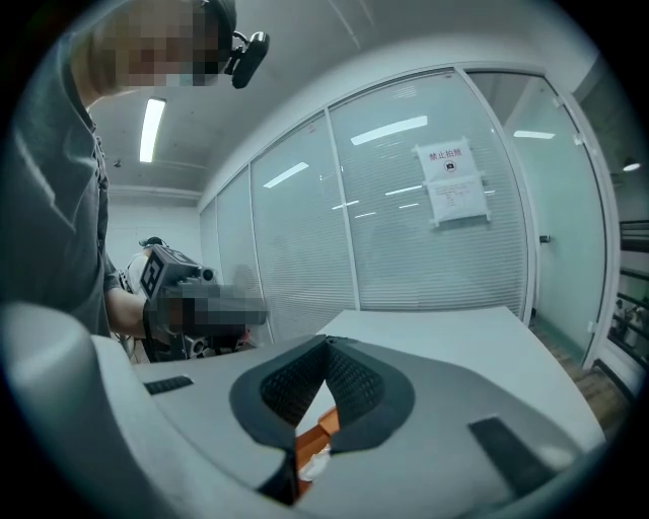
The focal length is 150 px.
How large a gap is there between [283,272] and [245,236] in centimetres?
74.3

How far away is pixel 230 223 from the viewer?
6.273 ft

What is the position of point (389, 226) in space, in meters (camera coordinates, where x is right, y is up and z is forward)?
(0.398, 0.187, 0.885)

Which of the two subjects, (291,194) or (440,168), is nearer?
(440,168)

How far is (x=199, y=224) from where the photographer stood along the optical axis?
2.845 metres

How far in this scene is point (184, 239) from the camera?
101.57 inches

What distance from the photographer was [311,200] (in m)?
1.158

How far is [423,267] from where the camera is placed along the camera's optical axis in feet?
2.625

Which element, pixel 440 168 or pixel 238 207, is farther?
pixel 238 207

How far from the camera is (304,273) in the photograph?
125.4cm

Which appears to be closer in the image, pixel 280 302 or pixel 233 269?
pixel 280 302

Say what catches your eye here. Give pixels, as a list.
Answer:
- box (315, 432)

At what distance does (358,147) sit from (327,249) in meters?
0.773

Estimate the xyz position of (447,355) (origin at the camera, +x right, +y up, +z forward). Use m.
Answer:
(0.436, -0.349, 0.401)

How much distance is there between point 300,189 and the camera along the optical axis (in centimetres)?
120.7

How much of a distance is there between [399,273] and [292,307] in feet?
3.216

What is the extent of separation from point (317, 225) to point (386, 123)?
2.914ft

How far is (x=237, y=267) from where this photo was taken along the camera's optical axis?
6.167 feet
